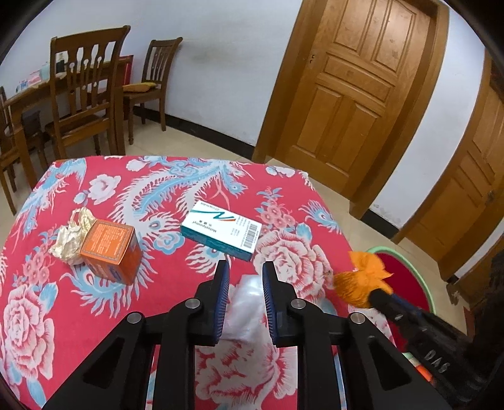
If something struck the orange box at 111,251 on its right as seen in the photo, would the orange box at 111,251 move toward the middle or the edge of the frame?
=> the edge
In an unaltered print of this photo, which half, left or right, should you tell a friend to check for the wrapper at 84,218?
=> left
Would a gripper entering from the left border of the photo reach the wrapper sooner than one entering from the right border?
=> yes
